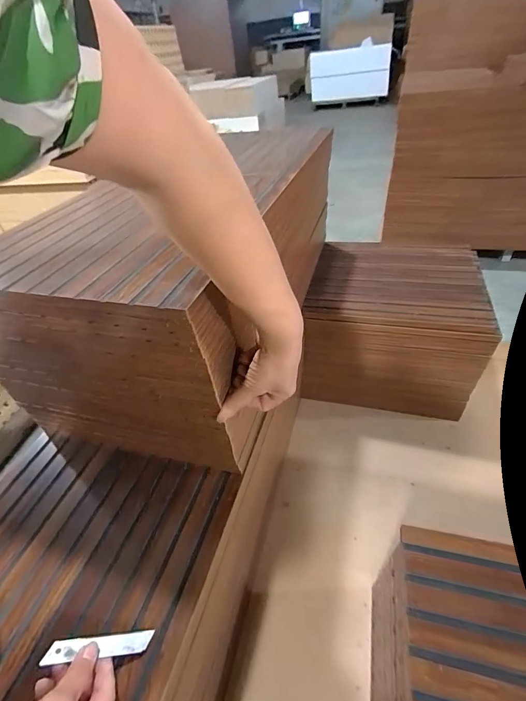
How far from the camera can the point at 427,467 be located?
2.566 ft

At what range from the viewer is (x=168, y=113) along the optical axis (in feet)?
0.594

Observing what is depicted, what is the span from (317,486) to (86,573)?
0.489 meters

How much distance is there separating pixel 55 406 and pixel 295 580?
0.525 meters

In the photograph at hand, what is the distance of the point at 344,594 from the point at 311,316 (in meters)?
0.540

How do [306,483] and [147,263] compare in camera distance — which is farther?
[306,483]

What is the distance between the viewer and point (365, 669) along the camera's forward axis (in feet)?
1.790

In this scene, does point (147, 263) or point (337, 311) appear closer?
point (147, 263)

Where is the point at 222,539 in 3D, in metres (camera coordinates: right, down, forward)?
(-0.052, 0.242, 0.442)

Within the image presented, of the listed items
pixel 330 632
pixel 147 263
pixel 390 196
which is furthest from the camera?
pixel 390 196

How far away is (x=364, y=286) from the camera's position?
2.748 feet

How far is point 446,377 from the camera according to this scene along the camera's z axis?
0.794 metres

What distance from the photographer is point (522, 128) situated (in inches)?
49.76

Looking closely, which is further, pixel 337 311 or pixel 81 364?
pixel 337 311

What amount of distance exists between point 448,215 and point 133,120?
5.367 feet

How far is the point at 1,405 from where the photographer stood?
1.003 meters

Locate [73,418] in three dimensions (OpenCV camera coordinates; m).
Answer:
(-0.291, 0.104, 0.531)

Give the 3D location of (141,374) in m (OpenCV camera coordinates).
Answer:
(-0.139, 0.027, 0.394)

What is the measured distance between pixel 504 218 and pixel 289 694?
172.1 cm

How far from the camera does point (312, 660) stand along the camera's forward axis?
1.841 feet

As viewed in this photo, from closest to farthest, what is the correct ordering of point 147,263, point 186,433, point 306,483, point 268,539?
point 147,263
point 186,433
point 268,539
point 306,483

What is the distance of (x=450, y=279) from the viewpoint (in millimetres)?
824

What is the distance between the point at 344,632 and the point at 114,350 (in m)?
0.597
